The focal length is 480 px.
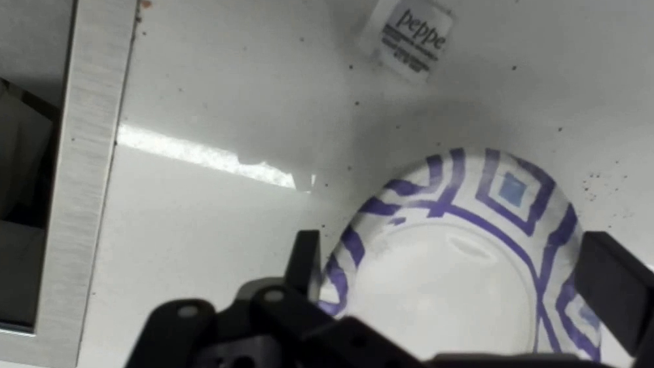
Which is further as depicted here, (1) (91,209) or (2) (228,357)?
(1) (91,209)

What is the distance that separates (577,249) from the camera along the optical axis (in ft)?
0.63

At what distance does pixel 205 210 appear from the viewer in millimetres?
195

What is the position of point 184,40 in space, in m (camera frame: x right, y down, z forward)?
(-0.049, -0.049, 0.170)

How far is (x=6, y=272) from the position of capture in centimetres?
23.5

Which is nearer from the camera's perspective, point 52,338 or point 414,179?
point 414,179

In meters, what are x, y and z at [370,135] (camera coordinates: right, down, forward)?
(0.017, -0.019, 0.187)

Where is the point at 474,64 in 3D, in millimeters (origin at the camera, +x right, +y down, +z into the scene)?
(55, -45, 178)

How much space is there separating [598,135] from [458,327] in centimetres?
10.4

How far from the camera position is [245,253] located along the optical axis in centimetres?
20.3

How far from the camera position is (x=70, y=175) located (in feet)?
0.60

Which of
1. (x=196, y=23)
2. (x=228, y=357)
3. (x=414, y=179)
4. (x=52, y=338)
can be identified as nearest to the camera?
(x=228, y=357)

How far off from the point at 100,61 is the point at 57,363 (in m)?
0.14

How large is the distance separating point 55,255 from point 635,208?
246 millimetres

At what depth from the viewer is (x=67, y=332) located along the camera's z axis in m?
0.21

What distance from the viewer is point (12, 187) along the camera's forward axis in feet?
1.23

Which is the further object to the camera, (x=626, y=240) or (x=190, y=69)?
(x=626, y=240)

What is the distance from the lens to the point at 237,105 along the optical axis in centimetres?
18.0

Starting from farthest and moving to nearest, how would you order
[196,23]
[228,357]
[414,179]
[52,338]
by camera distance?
[52,338], [414,179], [196,23], [228,357]

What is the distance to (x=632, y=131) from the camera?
0.19 metres

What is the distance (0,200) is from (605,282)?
1.329ft

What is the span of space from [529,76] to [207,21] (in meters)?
0.12

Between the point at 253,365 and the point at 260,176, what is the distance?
89 mm
